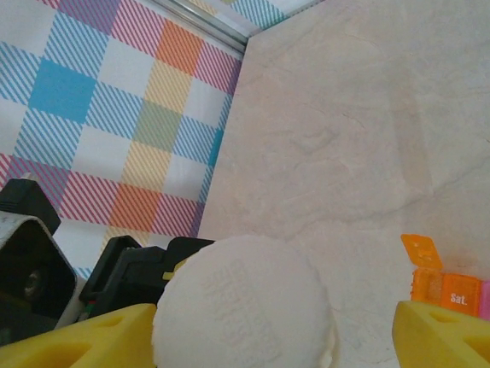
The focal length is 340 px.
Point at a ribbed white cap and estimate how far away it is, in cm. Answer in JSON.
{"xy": [243, 316], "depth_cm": 7.3}
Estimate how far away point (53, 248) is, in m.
0.103
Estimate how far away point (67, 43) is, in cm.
59.3
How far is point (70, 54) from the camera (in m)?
0.597
